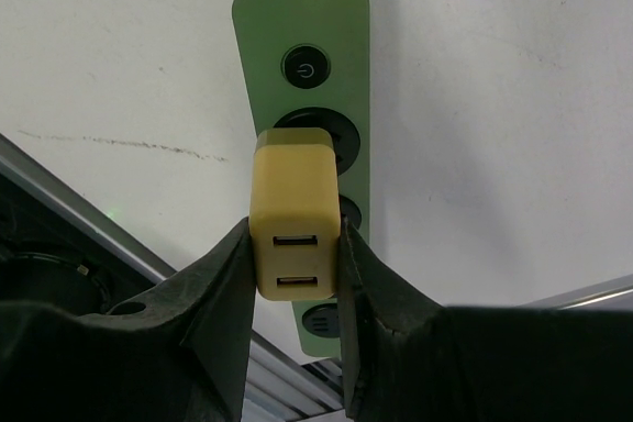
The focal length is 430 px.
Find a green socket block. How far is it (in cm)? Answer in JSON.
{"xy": [288, 12], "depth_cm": 14.1}
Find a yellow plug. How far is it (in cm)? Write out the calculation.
Pixel: (293, 220)
Endpoints: (250, 214), (339, 214)
Apparent size = 339 − 250 = 89 px
Physical size ≈ 2.6 cm
Depth = focal length × physical size / apparent size = 430 × 2.6 / 89 = 12.6 cm
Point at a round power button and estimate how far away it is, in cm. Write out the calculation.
Pixel: (306, 64)
Endpoints: (282, 67), (330, 67)
Apparent size = 330 − 282 = 48 px
Physical size ≈ 1.7 cm
Depth = focal length × physical size / apparent size = 430 × 1.7 / 48 = 15.2 cm
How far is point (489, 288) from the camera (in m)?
0.30
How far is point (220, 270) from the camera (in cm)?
8.9
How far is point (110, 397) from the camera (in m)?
0.03
